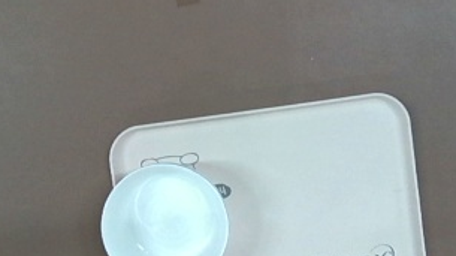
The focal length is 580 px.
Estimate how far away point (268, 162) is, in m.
0.593
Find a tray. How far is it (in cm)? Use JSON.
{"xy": [316, 177], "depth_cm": 59.3}
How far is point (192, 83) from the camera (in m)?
0.589
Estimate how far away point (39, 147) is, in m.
0.595
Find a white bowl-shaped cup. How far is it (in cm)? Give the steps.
Location: (166, 214)
Endpoints: (102, 226), (228, 226)
Apparent span = 228 - 102 = 126 px
Actual span ≈ 11.8 cm
Distance = focal length × actual span / apparent span = 580 × 11.8 / 126 = 54.3 cm
